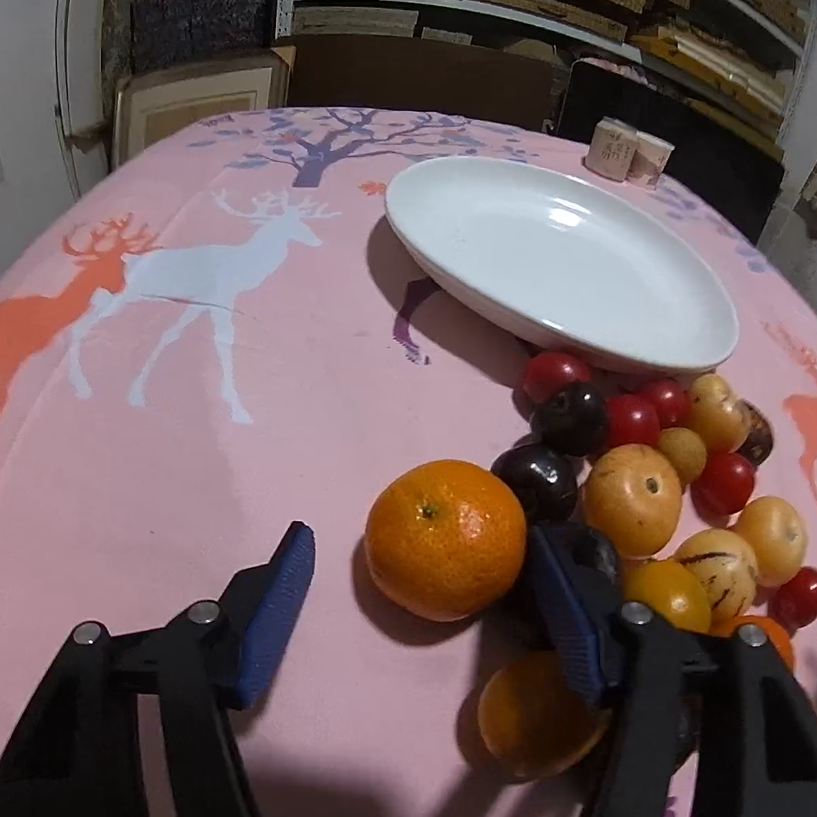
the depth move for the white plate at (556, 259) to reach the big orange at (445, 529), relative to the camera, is closer
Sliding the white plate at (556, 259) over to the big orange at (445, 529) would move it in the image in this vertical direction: down.
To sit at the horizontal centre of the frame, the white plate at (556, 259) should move left.
